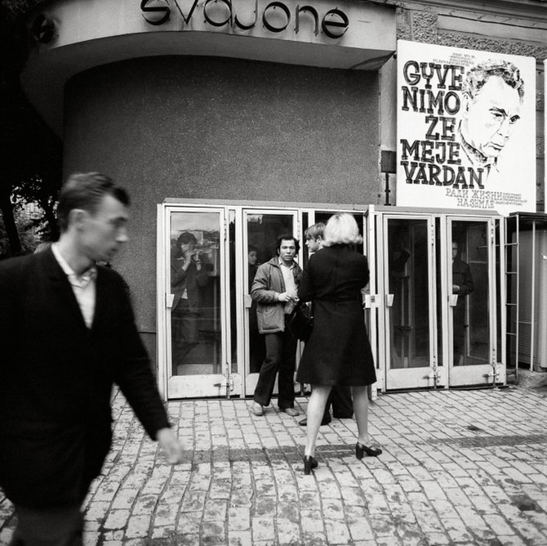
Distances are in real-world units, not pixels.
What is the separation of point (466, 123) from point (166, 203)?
422 centimetres

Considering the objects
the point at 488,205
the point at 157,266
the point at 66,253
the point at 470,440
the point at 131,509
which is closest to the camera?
the point at 66,253

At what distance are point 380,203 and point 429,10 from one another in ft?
8.84

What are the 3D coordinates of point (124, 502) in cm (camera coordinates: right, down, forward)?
(-96, 148, 373)

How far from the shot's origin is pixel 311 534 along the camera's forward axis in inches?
130

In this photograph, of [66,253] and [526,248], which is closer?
[66,253]

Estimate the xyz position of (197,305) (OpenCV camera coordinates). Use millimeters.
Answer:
(-888, 375, 6742)

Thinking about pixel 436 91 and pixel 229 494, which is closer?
pixel 229 494

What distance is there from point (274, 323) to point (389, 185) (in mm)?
2865

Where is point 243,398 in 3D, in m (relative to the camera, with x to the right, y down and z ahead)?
(-0.34, 1.45, 6.70)

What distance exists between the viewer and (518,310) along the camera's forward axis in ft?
25.5

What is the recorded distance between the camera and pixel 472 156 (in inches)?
309

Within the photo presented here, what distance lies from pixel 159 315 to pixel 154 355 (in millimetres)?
950

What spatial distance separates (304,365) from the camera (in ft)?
14.6

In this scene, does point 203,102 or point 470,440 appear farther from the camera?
point 203,102

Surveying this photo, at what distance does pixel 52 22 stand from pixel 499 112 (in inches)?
233

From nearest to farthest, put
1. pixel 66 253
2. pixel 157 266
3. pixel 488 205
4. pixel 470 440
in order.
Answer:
1. pixel 66 253
2. pixel 470 440
3. pixel 157 266
4. pixel 488 205

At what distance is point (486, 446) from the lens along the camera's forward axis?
4.86 meters

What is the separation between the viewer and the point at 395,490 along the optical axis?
12.8 ft

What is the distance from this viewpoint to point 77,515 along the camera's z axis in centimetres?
201

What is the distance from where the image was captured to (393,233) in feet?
23.4

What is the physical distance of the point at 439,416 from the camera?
5934 millimetres

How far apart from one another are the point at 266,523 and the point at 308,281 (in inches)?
71.1
